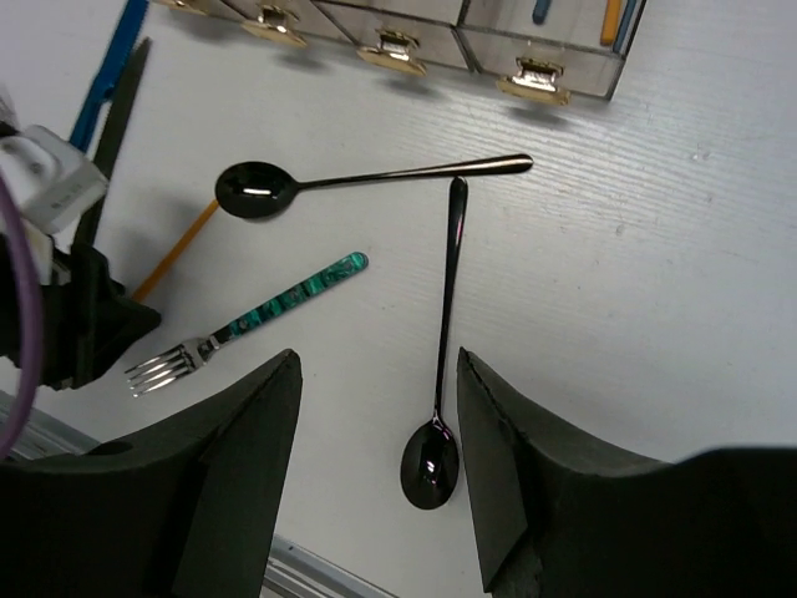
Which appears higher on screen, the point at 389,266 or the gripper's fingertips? the point at 389,266
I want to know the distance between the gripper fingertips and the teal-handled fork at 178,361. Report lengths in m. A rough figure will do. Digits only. 0.29
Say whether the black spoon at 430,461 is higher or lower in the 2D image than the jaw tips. lower
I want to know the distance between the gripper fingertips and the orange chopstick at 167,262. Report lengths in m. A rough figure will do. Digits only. 0.29
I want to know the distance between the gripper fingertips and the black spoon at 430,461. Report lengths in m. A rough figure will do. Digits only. 0.18
